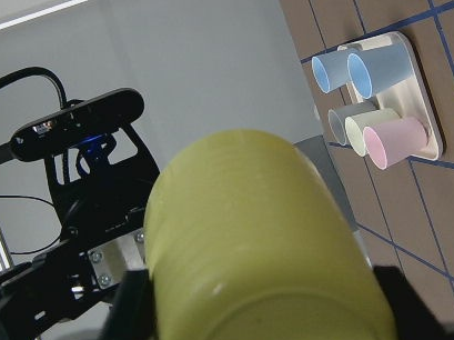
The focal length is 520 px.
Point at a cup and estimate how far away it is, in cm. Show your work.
Position in the image: (392, 141)
Opposite edges: (367, 151), (422, 124)
Size in pixels = √((422 - 367)² + (151 - 124)²) = 61 px
True size ≈ 10.3 cm
Depth = focal length × true size / size in pixels = 520 × 10.3 / 61 = 87.8 cm
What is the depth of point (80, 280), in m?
0.26
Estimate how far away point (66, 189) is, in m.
0.31
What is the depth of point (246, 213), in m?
0.13
